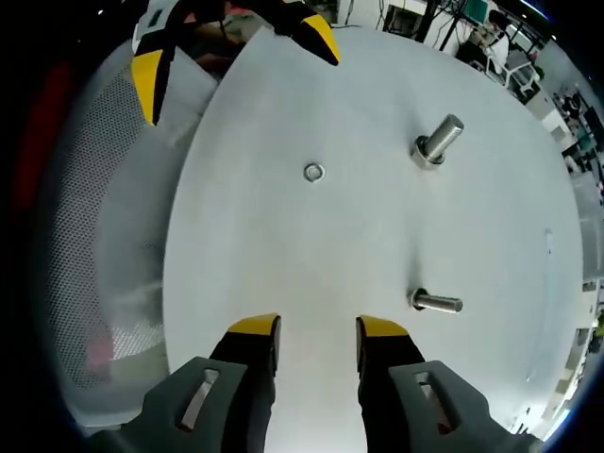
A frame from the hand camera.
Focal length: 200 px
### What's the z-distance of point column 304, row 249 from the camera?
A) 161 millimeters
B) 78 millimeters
A

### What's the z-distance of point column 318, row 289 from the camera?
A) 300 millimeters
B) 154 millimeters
B

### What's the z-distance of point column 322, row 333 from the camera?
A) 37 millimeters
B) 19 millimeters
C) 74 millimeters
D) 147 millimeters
D

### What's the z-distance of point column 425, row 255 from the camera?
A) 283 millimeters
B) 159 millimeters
B

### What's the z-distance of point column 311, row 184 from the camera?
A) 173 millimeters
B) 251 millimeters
A

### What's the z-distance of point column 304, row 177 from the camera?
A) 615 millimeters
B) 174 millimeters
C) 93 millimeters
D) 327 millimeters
B

